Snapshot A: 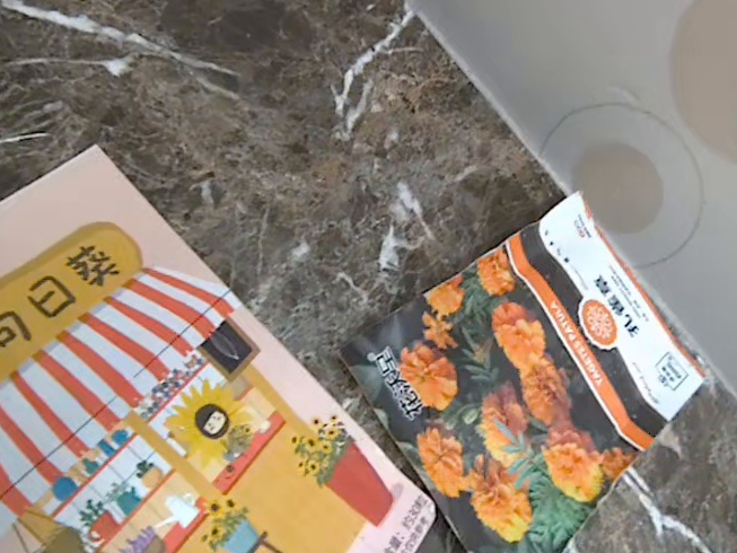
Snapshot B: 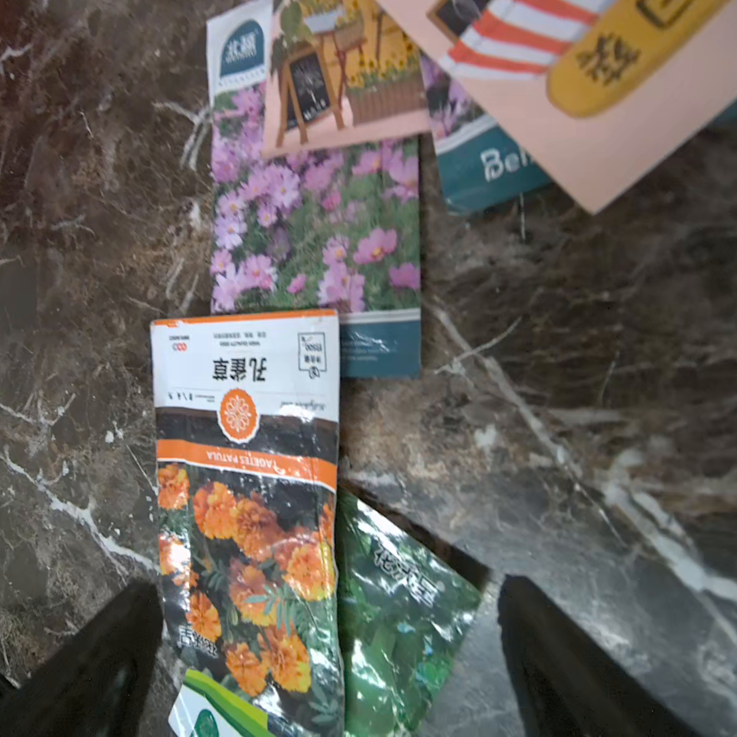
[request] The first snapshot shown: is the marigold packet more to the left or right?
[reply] right
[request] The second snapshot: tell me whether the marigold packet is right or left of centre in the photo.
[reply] left
